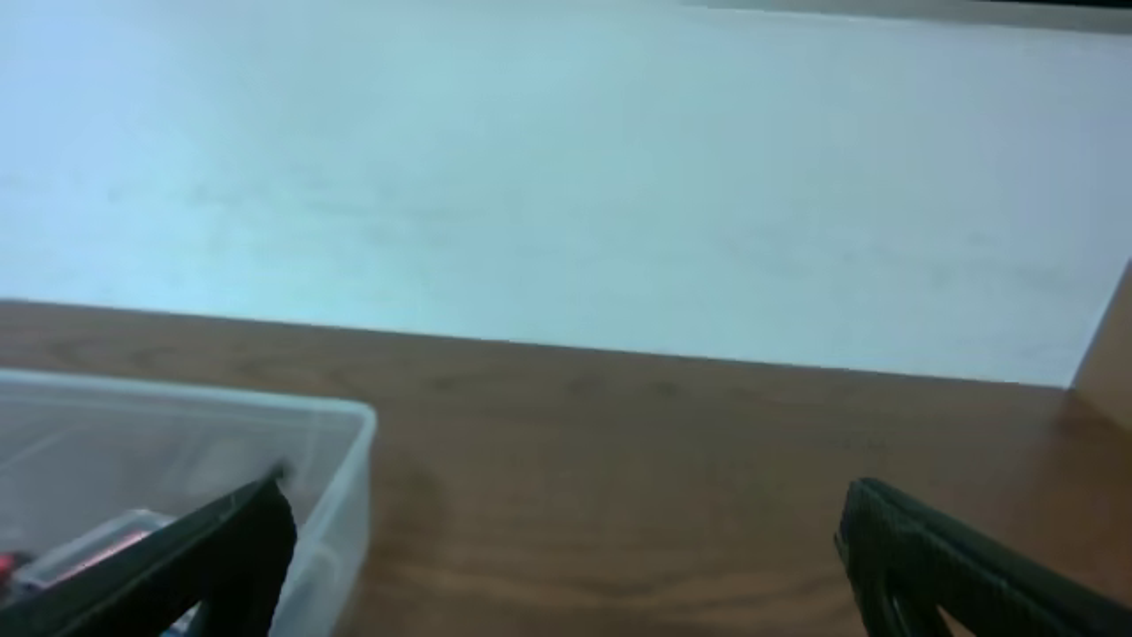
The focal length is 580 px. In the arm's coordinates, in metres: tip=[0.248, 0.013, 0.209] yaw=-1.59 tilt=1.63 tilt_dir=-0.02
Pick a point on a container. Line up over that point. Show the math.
Container: at (115, 445)
Where the gripper would land: below the image
Error right in the image: about -0.283 m
Error up in the image: about 0.235 m
Image right, in the arm's axes = (cos(yaw), sin(yaw)) = (cos(-1.59), sin(-1.59)) = (-0.019, -1.000)
Image up, in the arm's axes = (-sin(yaw), cos(yaw)) = (1.000, -0.019)
Move = error right * image right + error up * image up = -0.283 * (-0.019, -1.000) + 0.235 * (1.000, -0.019) = (0.240, 0.279) m
Target = tip + move = (0.248, 0.013) + (0.240, 0.279) = (0.488, 0.292) m
Distance to move = sqrt(0.240^2 + 0.279^2) = 0.368 m
Lined up before the move (within 0.02 m)? 0.368 >= 0.02, so no
